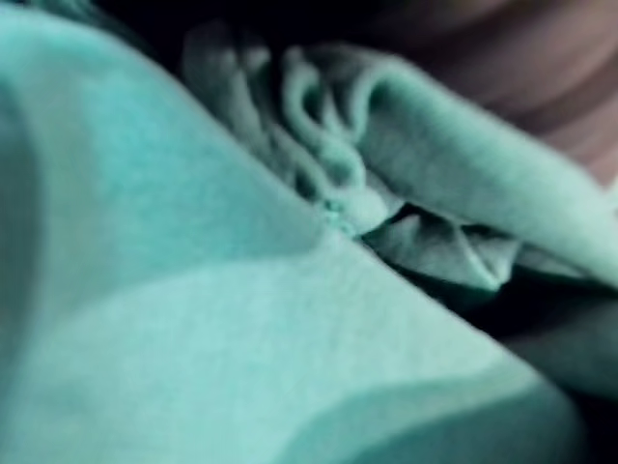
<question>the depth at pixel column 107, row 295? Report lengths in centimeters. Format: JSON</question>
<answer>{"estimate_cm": 4.1}</answer>
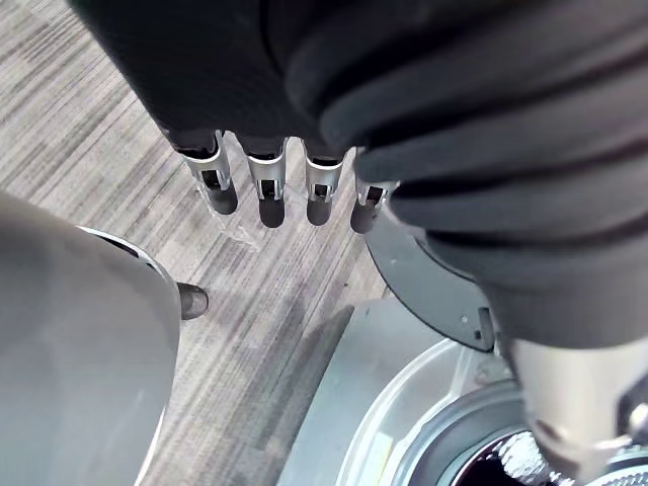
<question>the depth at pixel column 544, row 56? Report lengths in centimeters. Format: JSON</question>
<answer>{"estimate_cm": 4.5}</answer>
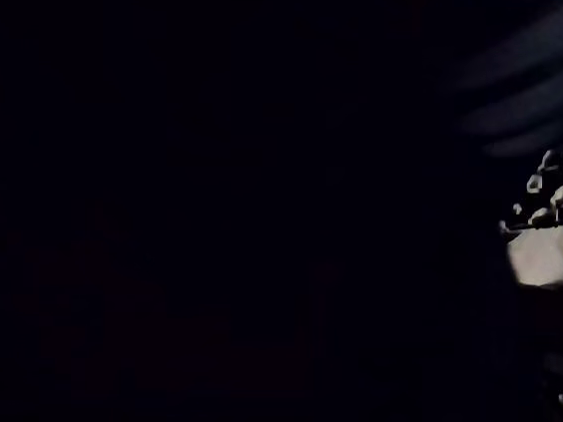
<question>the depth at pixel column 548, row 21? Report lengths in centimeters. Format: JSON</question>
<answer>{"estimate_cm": 10.7}</answer>
